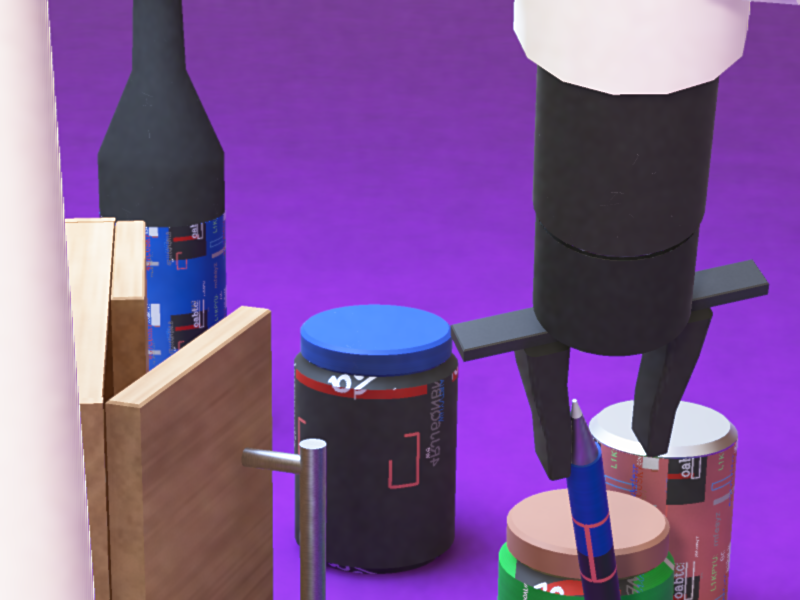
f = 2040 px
**Question:** From this vantage point, how far off is the jar near column 380, row 433?
**Answer:** 1.070 m.

**Question:** I'd like the distance from the camera to point column 599, row 599.
**Answer:** 0.814 m.

**Question:** Please identify which of point column 588, row 417 and point column 631, row 405 is nearest the camera.
**Answer:** Point column 631, row 405.

